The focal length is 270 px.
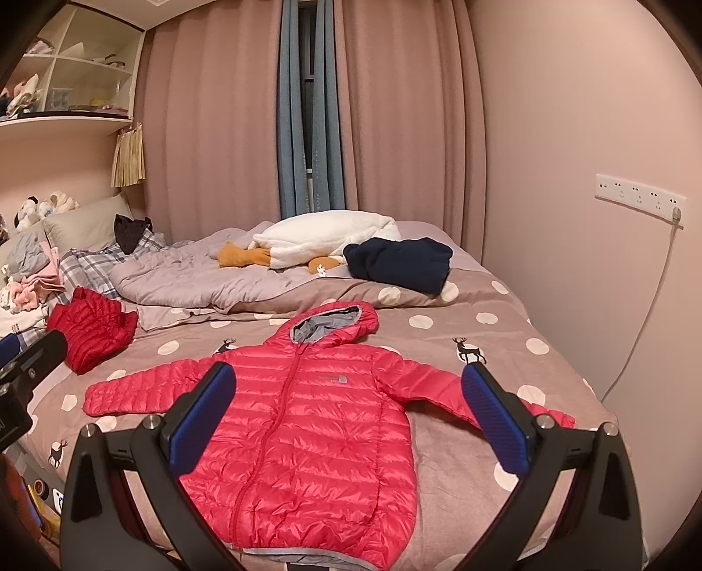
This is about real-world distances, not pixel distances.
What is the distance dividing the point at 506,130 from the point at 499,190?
377mm

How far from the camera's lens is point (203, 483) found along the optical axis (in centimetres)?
27.8

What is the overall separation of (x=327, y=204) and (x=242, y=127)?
0.741 meters

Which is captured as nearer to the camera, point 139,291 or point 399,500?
point 399,500

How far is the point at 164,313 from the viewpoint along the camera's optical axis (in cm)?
82.0

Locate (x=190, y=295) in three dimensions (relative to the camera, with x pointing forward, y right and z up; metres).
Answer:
(0.870, -0.593, -0.025)

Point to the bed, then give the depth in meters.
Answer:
(491, 352), 0.588 meters

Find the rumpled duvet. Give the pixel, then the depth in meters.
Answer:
(188, 281), 0.953 meters

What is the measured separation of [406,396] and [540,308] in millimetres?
1061

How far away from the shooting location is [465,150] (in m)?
1.430

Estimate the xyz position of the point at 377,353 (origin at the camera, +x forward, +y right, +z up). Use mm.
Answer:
(582, 58, -143)

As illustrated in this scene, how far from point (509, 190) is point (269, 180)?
1.415m

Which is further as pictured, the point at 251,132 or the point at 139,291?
the point at 251,132

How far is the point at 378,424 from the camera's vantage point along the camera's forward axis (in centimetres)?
41.1

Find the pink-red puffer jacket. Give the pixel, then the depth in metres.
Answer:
[307,422], 0.407 metres

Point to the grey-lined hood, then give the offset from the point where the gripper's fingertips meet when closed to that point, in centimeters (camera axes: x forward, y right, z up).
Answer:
(333, 323), offset (56.6, -4.6, -5.3)

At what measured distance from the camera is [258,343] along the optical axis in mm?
685

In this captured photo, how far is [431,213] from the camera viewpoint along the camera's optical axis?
5.153ft

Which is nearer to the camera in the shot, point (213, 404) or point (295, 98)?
point (213, 404)

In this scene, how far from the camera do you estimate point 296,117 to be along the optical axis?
1.329m

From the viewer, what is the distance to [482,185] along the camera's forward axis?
4.863 ft
